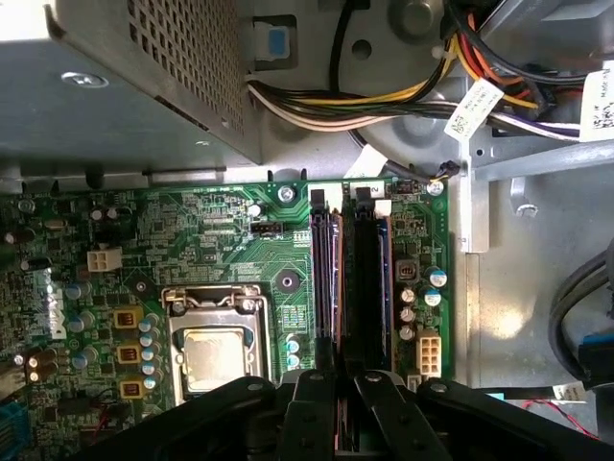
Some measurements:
What is the depth value of pixel 350,350?
14.4 centimeters.

So is pixel 342,178 further from the camera than 30 centimeters, would you say?
No.

Distance of pixel 311,342 relative to pixel 342,178?
8.4 centimeters.

So how far away from us is pixel 529,54 in this picture?
15.6 centimeters.

Of pixel 125,113 and pixel 483,328, which one is farther from the camera?
Pixel 483,328.

What's the range from the camera to pixel 539,385?
20.8 centimeters.

